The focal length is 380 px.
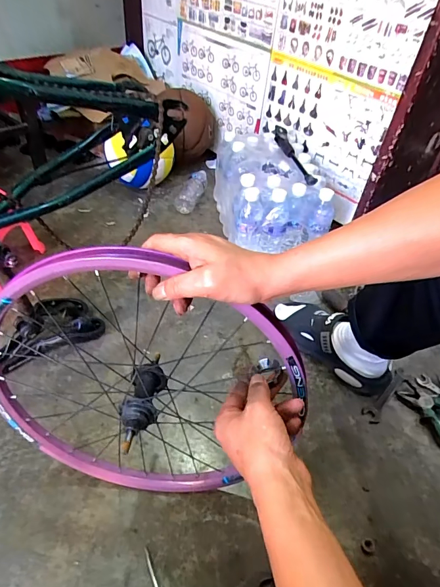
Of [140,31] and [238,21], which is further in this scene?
[140,31]

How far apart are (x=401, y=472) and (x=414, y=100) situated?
0.74 meters

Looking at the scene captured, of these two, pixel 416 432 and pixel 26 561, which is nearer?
pixel 26 561

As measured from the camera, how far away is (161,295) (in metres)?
0.38

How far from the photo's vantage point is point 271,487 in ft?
1.04

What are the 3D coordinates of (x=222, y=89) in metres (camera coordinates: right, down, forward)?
(0.008, -0.666, 1.244)

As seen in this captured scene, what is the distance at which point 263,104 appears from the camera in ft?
3.80

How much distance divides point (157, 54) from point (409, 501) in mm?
1517

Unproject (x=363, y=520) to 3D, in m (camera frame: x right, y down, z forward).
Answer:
(0.225, 0.356, 0.598)

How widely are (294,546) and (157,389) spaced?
0.960ft

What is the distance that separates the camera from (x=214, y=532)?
57.3cm

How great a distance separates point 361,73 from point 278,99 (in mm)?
262

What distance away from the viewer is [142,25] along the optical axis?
4.400ft

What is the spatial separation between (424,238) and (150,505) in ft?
1.79

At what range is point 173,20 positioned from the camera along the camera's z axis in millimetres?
1227

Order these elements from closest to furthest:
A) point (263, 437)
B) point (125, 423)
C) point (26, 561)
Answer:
point (263, 437)
point (125, 423)
point (26, 561)

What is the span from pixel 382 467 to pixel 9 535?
60.1cm

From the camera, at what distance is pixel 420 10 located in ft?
2.55

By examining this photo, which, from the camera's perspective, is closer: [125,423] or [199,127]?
[125,423]

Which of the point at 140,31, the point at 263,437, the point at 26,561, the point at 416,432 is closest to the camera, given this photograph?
the point at 263,437

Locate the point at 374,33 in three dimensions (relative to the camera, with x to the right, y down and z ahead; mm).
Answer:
(344, -582, 851)

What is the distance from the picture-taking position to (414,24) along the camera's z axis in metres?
0.79

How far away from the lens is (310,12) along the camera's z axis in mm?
927
